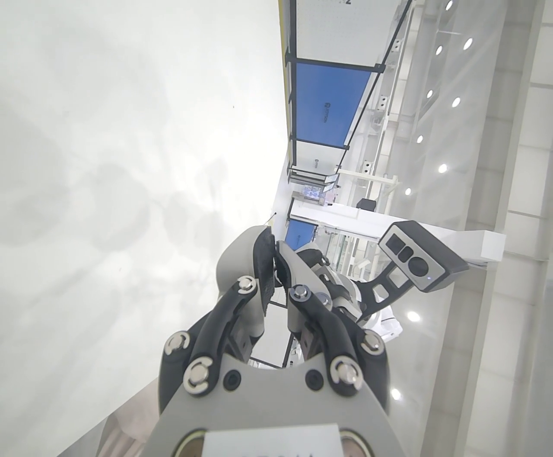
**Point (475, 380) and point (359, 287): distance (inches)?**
138.6 in.

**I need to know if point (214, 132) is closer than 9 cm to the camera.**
No.

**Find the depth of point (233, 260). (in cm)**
10.8 cm.

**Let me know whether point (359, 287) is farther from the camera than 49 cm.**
No.

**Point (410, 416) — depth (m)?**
2.877 m.

